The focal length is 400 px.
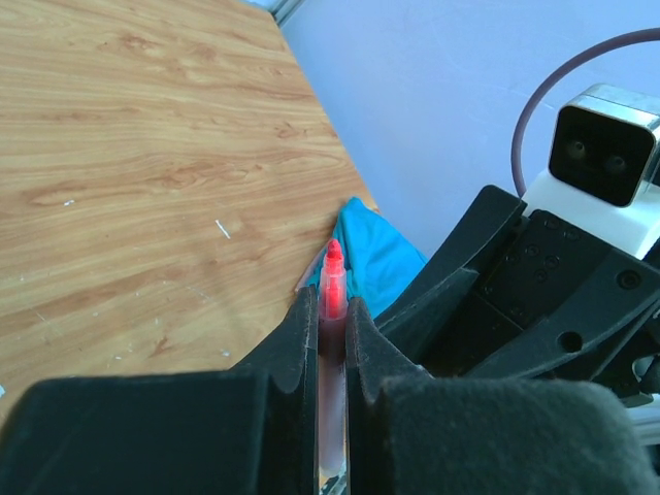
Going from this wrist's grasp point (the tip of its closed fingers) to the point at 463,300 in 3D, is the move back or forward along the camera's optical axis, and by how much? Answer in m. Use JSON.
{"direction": "forward", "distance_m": 0.047}

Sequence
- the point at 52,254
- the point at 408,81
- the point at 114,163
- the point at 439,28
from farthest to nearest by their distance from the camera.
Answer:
the point at 408,81
the point at 439,28
the point at 114,163
the point at 52,254

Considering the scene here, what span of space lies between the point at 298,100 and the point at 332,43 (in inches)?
6.99

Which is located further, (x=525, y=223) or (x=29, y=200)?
(x=29, y=200)

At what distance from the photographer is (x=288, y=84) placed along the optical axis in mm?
729

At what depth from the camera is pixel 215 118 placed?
0.538 metres

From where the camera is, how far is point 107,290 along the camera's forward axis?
34.0 cm

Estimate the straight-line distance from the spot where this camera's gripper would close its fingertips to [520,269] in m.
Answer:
0.096

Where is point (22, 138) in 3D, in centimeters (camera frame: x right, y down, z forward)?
(-27.0, -9.7, 34.1)

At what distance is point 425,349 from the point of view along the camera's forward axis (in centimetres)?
19.9

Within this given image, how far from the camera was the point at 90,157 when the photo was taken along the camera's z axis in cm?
38.1

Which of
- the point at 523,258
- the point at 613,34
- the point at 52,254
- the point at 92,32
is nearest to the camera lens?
the point at 523,258

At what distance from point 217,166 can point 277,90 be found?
259mm

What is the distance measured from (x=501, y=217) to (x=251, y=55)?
0.624 metres

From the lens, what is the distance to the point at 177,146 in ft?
1.534

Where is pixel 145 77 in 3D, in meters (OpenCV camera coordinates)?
(-0.228, -0.207, 0.477)

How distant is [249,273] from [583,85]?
0.578 m

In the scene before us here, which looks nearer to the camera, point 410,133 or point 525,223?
point 525,223

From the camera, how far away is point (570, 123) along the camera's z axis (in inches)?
6.86

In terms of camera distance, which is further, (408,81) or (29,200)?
(408,81)

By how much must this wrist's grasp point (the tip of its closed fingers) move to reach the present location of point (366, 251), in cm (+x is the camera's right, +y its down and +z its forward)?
(4.6, -1.9, 45.2)

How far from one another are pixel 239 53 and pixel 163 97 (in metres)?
0.223

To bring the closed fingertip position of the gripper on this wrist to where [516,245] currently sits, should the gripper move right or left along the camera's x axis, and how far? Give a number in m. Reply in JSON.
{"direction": "right", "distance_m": 0.086}

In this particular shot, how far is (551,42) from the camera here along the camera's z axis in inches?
24.53

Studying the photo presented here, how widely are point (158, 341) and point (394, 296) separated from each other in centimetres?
35.8

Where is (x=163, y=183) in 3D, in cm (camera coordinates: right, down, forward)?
(-18.6, -7.3, 43.1)

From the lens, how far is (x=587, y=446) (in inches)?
1.20
